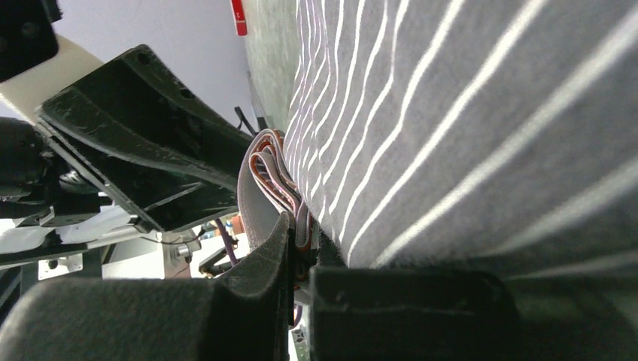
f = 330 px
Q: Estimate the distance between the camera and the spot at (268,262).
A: 8.8 centimetres
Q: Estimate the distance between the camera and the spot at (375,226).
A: 8.5 centimetres
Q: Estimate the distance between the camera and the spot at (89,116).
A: 17.9 centimetres
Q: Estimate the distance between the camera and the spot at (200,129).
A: 20.9 centimetres
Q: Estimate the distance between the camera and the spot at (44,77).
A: 19.0 centimetres
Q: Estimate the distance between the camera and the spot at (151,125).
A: 21.3 centimetres
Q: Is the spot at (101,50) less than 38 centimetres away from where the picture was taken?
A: No
